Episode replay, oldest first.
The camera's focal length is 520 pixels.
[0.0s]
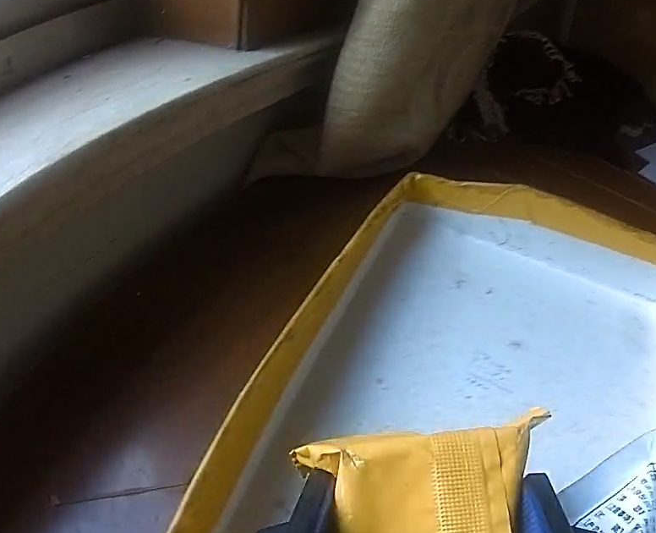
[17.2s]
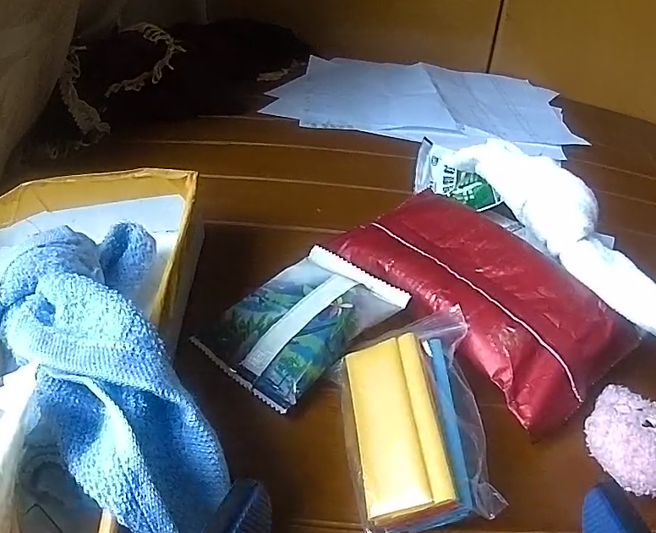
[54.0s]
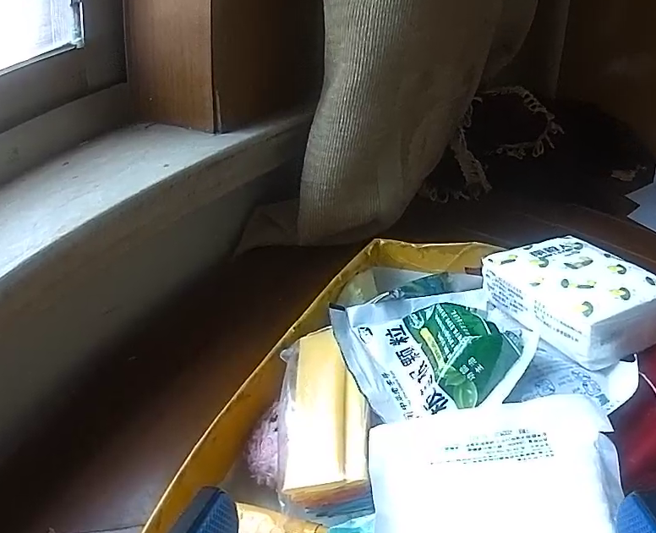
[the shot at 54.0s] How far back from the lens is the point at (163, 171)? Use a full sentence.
From the look of it, the point at (163, 171) is 28.4 cm from the camera.
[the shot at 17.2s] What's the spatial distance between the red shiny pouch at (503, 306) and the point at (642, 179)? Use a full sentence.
The distance separating the red shiny pouch at (503, 306) and the point at (642, 179) is roughly 34.2 cm.
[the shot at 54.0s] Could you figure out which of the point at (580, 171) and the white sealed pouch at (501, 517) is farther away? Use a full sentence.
Of the point at (580, 171) and the white sealed pouch at (501, 517), the more remote from the camera is the point at (580, 171).
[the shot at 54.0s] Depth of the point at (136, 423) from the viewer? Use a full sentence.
The z-distance from the camera to the point at (136, 423) is 25.3 cm.
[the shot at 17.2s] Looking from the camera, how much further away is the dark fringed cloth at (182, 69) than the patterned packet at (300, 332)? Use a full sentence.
From the camera, the dark fringed cloth at (182, 69) is more distant than the patterned packet at (300, 332) by 26.5 cm.
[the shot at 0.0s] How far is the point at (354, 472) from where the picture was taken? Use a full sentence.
The z-distance from the camera to the point at (354, 472) is 10.7 cm.
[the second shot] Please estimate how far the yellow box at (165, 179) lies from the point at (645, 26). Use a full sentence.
Between the yellow box at (165, 179) and the point at (645, 26), the distance is 63.2 cm.
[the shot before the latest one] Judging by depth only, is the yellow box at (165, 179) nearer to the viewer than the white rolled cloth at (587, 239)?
No.
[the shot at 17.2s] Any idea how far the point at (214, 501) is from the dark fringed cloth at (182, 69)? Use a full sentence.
The distance from the point at (214, 501) to the dark fringed cloth at (182, 69) is 46.1 cm.
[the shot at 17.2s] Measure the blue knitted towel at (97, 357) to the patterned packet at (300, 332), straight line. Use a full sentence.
The estimated distance from the patterned packet at (300, 332) to the blue knitted towel at (97, 357) is 9.9 cm.
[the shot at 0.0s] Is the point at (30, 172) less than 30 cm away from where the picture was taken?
Yes.
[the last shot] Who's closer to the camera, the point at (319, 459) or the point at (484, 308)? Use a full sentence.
Of the point at (319, 459) and the point at (484, 308), the lower depth value goes to the point at (319, 459).
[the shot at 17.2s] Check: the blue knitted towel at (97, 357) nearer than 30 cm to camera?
Yes.
